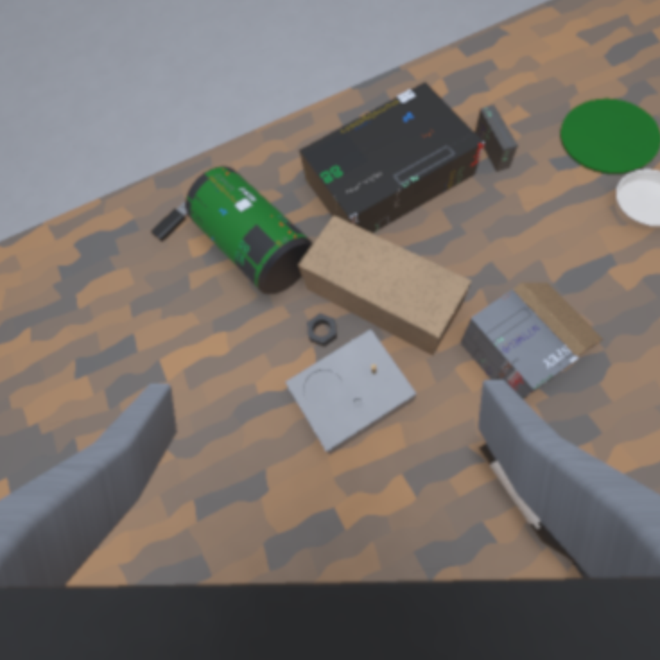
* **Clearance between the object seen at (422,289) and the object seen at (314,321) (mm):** 17 mm
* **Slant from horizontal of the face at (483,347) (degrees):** 89 degrees
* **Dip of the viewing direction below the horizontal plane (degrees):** 68 degrees
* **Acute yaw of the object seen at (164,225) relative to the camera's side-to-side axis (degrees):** 50 degrees
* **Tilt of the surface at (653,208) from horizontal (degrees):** 0 degrees
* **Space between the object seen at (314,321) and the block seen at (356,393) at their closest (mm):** 17 mm
